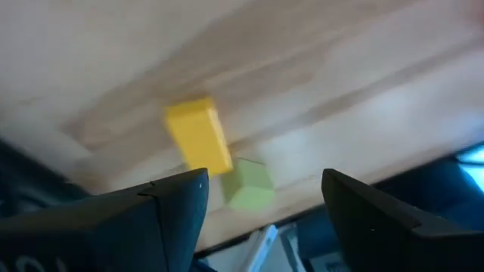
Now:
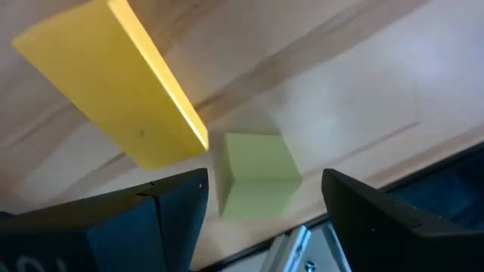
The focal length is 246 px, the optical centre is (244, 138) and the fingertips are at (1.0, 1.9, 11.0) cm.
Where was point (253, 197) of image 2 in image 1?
[252, 198]
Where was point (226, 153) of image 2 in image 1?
[238, 170]
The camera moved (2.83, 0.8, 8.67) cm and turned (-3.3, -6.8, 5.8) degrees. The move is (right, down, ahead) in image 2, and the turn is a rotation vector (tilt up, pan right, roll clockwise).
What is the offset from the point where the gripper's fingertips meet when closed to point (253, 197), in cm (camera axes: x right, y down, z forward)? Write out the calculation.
Match in image 1: (252, 198)
Lens distortion: small
Without the rotation = (252, 198) rotated by (3.3, 6.8, -5.8) degrees = (287, 181)
Parallax in x = 287 - 253 = 34 px
Pixels from centre = 287 - 244 = 43 px
Depth = (focal length · move right - pixels from centre · move ahead) / parallax = (246 · 2.83 - 43 · 8.67) / 34 = (696.18 - 372.81) / 34 = 323.37 / 34 = 9.5 cm
Right of the camera = (x - centre x) · depth / focal length = (253 - 244) · 9.5 / 246 = 0.3 cm
Down from the camera = (y - centre y) · depth / focal length = (197 - 138) · 9.5 / 246 = 2.3 cm
From the fingertips = (right, down, depth) - fingertips = (0.3, 2.3, 9.5) - (1.0, 1.9, 11.0) = (-0.7, 0.4, -1.5) cm
Between the fingers? yes
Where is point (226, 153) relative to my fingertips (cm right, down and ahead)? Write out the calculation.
Match in image 1: (238, 170)
Lens distortion: small
Without the rotation = (238, 170) rotated by (3.3, 6.8, -5.8) degrees = (270, 155)
Parallax in x = 270 - 226 = 44 px
Pixels from centre = 270 - 244 = 26 px
Depth = (focal length · move right - pixels from centre · move ahead) / parallax = (246 · 2.83 - 26 · 8.67) / 44 = (696.18 - 225.42) / 44 = 470.76 / 44 = 10.7 cm
Right of the camera = (x - centre x) · depth / focal length = (226 - 244) · 10.7 / 246 = -0.8 cm
Down from the camera = (y - centre y) · depth / focal length = (153 - 138) · 10.7 / 246 = 0.7 cm
From the fingertips = (right, down, depth) - fingertips = (-0.8, 0.7, 10.7) - (1.0, 1.9, 11.0) = (-1.8, -1.2, -0.3) cm
Between the fingers? maybe
